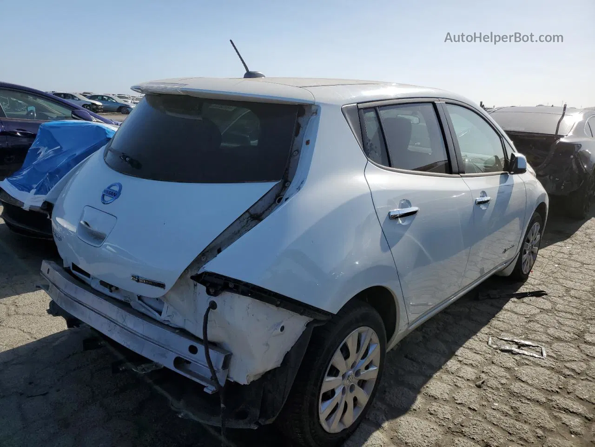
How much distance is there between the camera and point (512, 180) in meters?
3.92

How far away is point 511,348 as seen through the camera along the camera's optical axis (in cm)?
359

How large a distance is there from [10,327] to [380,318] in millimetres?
2662

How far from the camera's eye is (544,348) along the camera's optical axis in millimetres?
3609

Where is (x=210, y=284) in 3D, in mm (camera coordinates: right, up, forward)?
(-350, -245, 1907)

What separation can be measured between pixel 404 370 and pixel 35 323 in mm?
2673

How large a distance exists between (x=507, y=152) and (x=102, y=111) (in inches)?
1268

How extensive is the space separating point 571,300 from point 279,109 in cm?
368

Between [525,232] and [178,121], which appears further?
[525,232]

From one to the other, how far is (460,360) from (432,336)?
34 cm

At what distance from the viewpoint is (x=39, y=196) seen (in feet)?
14.1

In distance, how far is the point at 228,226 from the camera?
200 centimetres

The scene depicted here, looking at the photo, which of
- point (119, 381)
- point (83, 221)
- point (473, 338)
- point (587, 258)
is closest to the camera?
point (83, 221)

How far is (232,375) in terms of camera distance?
1977 mm

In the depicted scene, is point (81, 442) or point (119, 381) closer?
point (81, 442)

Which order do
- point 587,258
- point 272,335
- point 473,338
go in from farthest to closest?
point 587,258 > point 473,338 > point 272,335

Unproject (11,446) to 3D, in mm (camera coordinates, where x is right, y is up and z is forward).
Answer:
(-1411, -1099, 2344)

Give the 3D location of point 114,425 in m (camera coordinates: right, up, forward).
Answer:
(-0.98, -1.07, 2.53)

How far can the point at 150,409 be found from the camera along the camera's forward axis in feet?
8.78

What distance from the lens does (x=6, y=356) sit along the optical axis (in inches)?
120

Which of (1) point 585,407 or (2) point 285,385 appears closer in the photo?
(2) point 285,385

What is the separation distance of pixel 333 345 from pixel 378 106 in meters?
1.33

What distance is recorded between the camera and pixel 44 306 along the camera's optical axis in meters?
3.72
